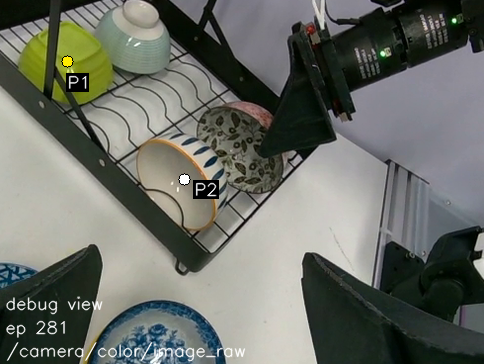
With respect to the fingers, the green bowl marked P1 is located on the left.
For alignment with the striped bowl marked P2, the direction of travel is left.
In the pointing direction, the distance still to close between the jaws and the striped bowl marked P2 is 0.225m.
